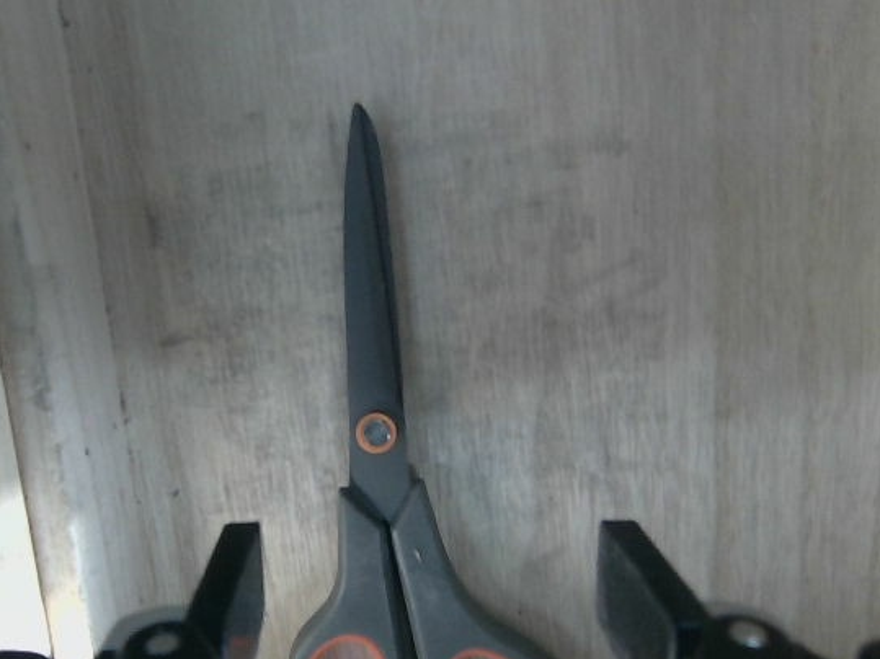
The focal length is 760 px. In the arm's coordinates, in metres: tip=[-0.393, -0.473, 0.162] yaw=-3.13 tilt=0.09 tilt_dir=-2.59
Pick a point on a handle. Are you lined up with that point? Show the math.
Handle: at (361, 615)
Spot straight below the gripper: (415, 490)
Error right in the picture ~ -0.014 m
Error up in the picture ~ -0.034 m
Picture right, in the arm's axes = (cos(yaw), sin(yaw)) = (cos(-3.13), sin(-3.13)) = (-1.000, -0.012)
Picture up, in the arm's axes = (-sin(yaw), cos(yaw)) = (0.012, -1.000)
Move = error right * picture right + error up * picture up = -0.014 * (-1.000, -0.012) + (-0.034) * (0.012, -1.000) = (0.014, 0.034) m
New position = tip + move = (-0.393, -0.473) + (0.014, 0.034) = (-0.379, -0.439) m
Length of the move = sqrt(0.014**2 + 0.034**2) = 0.037 m
Lined up (within 0.02 m)? 0.037 >= 0.02, so no
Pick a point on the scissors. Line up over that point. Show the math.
Scissors: at (399, 604)
Spot straight below the gripper: (415, 490)
Error right in the picture ~ -0.004 m
Error up in the picture ~ -0.031 m
Picture right, in the arm's axes = (cos(yaw), sin(yaw)) = (cos(-3.13), sin(-3.13)) = (-1.000, -0.012)
Picture up, in the arm's axes = (-sin(yaw), cos(yaw)) = (0.012, -1.000)
Move = error right * picture right + error up * picture up = -0.004 * (-1.000, -0.012) + (-0.031) * (0.012, -1.000) = (0.004, 0.031) m
New position = tip + move = (-0.393, -0.473) + (0.004, 0.031) = (-0.389, -0.442) m
Length of the move = sqrt(0.004**2 + 0.031**2) = 0.031 m
Lined up before moving (within 0.02 m)? 0.031 >= 0.02, so no
